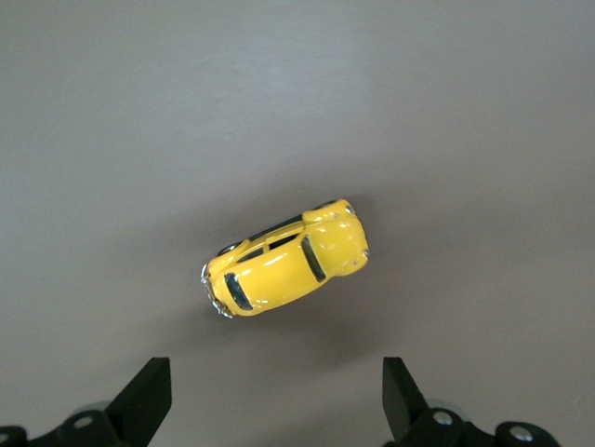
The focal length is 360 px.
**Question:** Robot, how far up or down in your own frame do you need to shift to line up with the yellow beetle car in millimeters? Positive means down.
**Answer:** -33

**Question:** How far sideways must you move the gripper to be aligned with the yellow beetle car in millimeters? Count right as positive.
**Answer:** -9

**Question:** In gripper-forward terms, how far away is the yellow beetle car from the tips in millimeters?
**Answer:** 51

